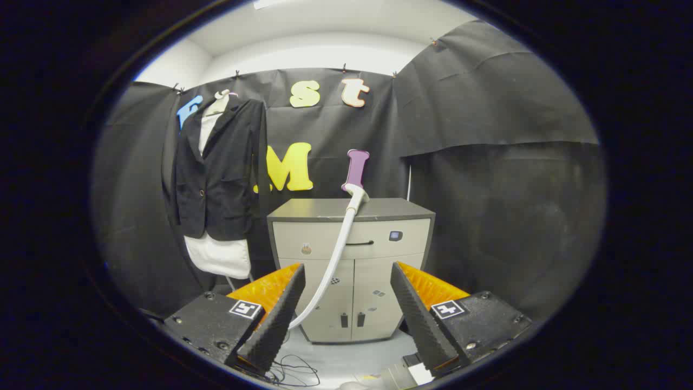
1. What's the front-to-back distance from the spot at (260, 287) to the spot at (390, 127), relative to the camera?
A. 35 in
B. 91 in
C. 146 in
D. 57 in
A
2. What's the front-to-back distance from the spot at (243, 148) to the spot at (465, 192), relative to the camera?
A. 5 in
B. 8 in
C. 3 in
C
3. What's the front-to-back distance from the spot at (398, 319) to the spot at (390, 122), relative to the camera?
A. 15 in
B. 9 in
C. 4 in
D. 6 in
A
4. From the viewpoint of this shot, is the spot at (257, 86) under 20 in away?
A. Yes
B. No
B
